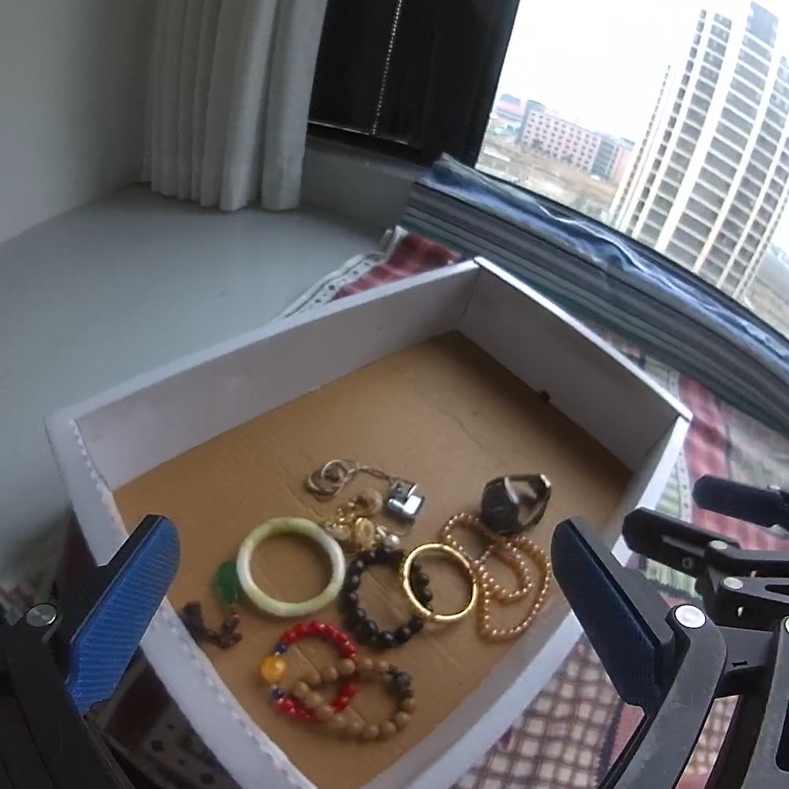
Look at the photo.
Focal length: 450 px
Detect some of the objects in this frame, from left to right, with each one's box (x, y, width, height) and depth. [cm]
1. jade bangle: [236, 517, 109, 101], 32.6 cm
2. red bead bracelet: [260, 621, 98, 101], 24.4 cm
3. brown wooden bead bracelet: [292, 657, 124, 85], 25.2 cm
4. silver keychain: [305, 459, 120, 65], 36.0 cm
5. black bead bracelet: [339, 547, 93, 104], 28.1 cm
6. pearl necklace: [440, 512, 111, 131], 34.3 cm

